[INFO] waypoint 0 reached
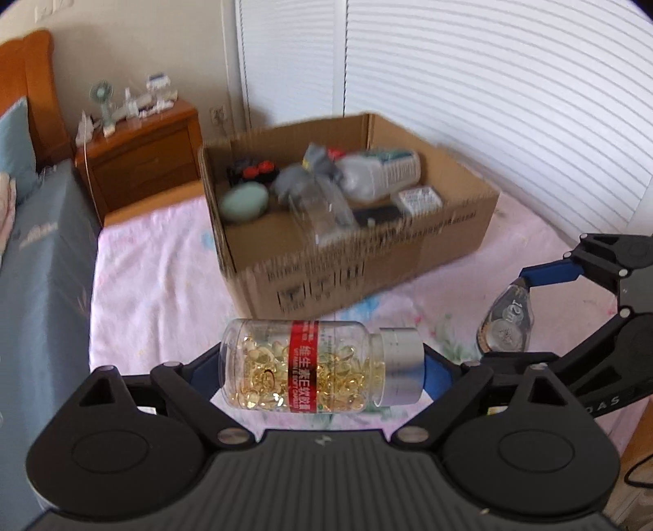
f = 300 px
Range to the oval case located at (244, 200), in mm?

Close to 303 millimeters.

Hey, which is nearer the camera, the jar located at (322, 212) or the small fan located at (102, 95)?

The jar is nearer the lens.

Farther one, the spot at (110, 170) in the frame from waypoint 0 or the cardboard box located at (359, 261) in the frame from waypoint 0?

I'd go with the spot at (110, 170) in the frame from waypoint 0.

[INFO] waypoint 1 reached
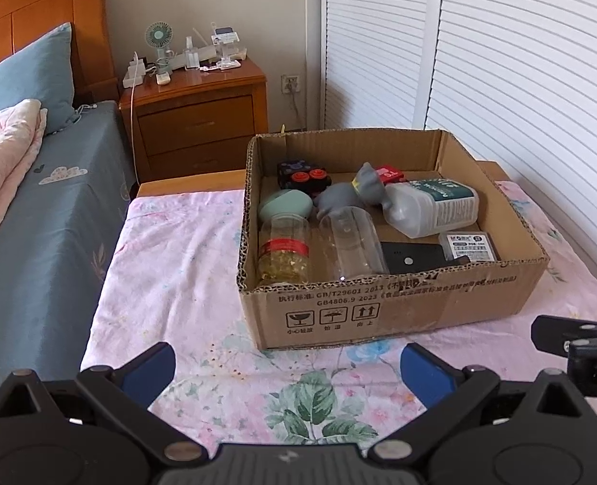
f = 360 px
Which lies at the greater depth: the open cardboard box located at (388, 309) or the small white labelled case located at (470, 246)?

The more distant is the small white labelled case.

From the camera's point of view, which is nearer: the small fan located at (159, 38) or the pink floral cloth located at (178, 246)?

Closer: the pink floral cloth

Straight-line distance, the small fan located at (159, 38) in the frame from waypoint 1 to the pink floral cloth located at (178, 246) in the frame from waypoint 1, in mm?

Approximately 1021 millimeters.

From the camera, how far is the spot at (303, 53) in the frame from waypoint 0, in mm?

Estimated at 788 millimeters.

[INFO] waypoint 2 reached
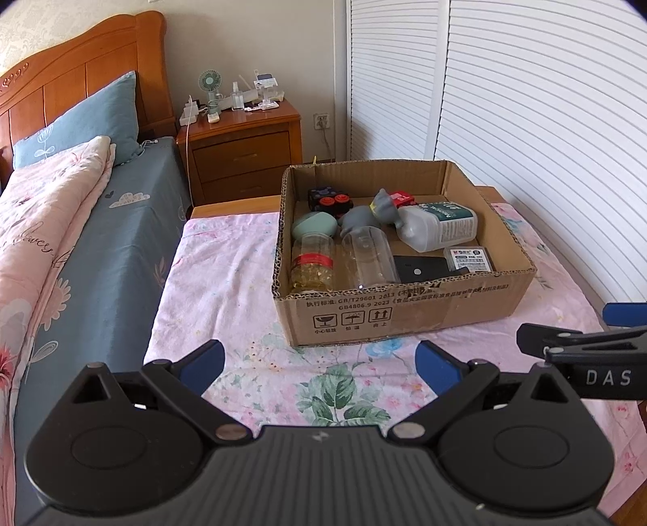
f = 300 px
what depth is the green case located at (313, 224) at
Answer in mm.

It's about 360 millimeters away.

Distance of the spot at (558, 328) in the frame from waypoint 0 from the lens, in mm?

I'd say 227 millimeters.

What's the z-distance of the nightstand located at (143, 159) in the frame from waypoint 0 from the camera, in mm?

It's roughly 863 millimeters from the lens.

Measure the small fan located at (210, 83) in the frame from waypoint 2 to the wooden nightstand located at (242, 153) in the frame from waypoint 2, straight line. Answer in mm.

Best guess: 360 millimeters.

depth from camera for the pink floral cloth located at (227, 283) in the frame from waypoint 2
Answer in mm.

350 millimeters from the camera.

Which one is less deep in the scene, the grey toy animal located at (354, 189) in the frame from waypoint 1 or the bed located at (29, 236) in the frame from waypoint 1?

The closer one is the grey toy animal.

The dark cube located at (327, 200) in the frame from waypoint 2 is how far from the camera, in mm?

Looks like 387 millimeters.

